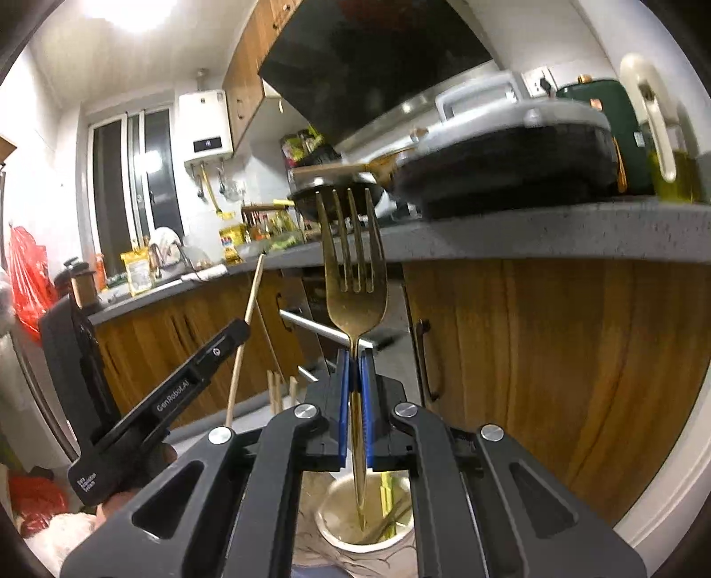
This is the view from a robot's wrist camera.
1. Tell me the distance from the viewpoint to the point at 307,438.
1: 2.8 centimetres
2: 11.7 centimetres
3: 4.5 centimetres
4: 7.2 centimetres
4: 7.2 centimetres
2. Estimate the distance from the camera to the point at 259,342.
1: 307.8 centimetres
2: 133.9 centimetres
3: 203.0 centimetres
2: 133.9 centimetres
3. Find the real distance, not the image one, between the point at 307,438 and the point at 300,60.
1: 124.1 centimetres
2: 87.1 centimetres
1: 124.1 centimetres
4. The point at 201,234 — depth?
1: 82.5 centimetres
2: 43.7 centimetres
3: 155.8 centimetres
4: 23.2 centimetres
3: 155.8 centimetres
5. Find the distance between the point at 319,307 and the camera.
1: 285.1 centimetres
2: 140.7 centimetres
3: 69.5 centimetres
3: 69.5 centimetres
6. Who's farther from the camera here, the point at 300,60 or the point at 569,162?
1: the point at 300,60
2: the point at 569,162
1: the point at 300,60
7. The point at 211,226 is how far from the camera?
1: 712.6 centimetres
2: 157.7 centimetres
3: 74.2 centimetres
4: 335.2 centimetres
2: 157.7 centimetres
